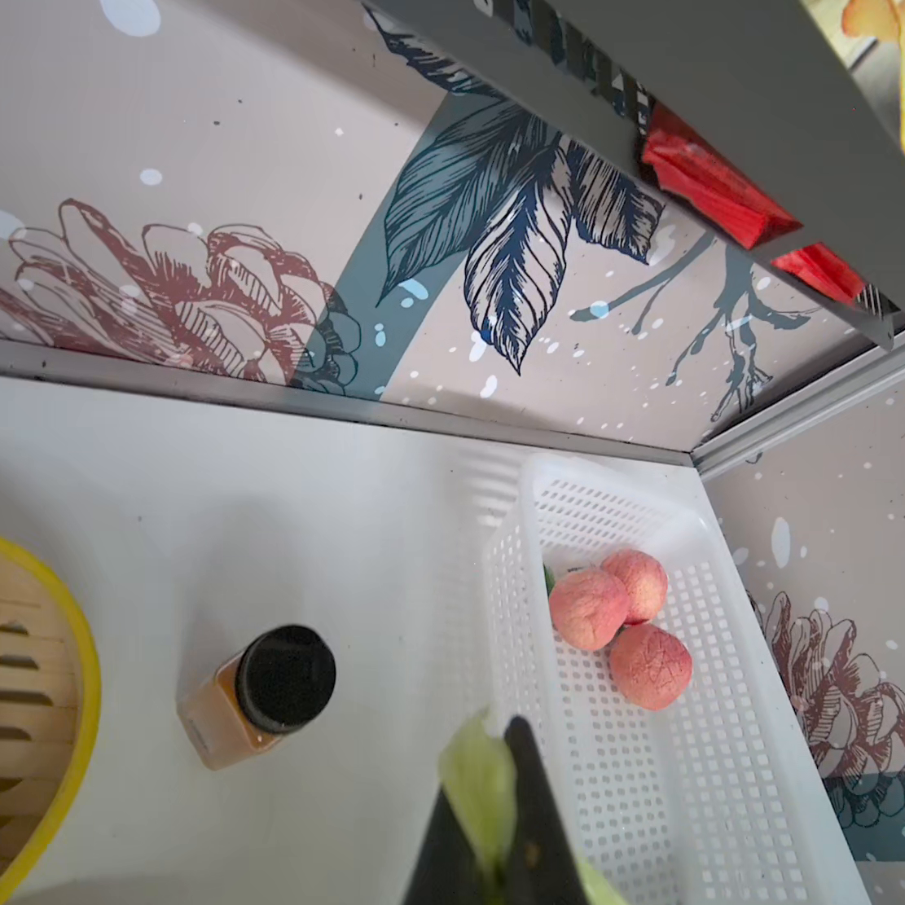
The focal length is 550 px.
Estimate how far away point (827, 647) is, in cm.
73.7
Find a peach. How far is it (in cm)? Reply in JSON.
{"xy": [649, 658], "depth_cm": 47.7}
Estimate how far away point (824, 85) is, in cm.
14.2
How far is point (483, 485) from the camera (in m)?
0.532
